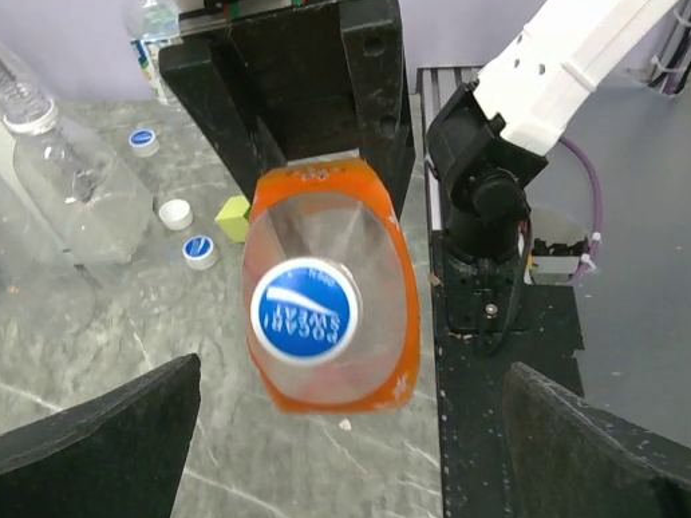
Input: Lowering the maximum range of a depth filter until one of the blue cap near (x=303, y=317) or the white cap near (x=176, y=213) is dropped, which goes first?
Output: The white cap.
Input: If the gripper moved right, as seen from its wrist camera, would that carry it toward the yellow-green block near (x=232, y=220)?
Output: No.
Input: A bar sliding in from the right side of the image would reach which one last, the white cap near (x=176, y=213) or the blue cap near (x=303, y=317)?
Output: The white cap.
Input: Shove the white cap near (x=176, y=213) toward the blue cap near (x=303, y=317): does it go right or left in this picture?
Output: Right.
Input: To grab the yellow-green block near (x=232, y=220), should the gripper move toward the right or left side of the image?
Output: Left.
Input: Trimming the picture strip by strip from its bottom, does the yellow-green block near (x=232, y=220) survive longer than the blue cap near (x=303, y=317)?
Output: Yes.
